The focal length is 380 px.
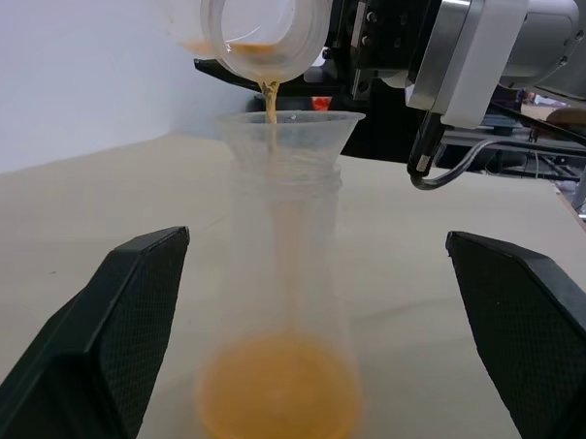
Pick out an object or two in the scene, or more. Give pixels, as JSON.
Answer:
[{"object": "clear funnel", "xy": [290, 130]}, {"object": "thin orange stream", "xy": [270, 101]}, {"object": "bottle", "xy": [283, 305]}]

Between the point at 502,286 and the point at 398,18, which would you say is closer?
the point at 502,286

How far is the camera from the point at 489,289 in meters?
0.082

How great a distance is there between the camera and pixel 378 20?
6.04 inches

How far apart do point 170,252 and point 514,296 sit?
73 mm

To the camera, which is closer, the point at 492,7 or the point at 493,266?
the point at 493,266

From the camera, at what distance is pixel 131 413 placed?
67 mm

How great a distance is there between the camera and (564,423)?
61 millimetres

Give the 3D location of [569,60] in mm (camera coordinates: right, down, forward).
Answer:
(138, -80, 189)

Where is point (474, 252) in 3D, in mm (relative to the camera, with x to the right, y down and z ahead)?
(43, 8, 90)

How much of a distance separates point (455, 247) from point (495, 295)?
23 mm

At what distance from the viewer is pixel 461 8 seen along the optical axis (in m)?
0.145

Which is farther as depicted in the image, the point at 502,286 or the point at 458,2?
the point at 458,2

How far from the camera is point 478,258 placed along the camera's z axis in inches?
3.46

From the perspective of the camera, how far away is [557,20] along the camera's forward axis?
0.565 feet

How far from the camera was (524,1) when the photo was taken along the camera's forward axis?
0.465ft

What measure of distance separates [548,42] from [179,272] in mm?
196

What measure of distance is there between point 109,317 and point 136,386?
1.7 centimetres
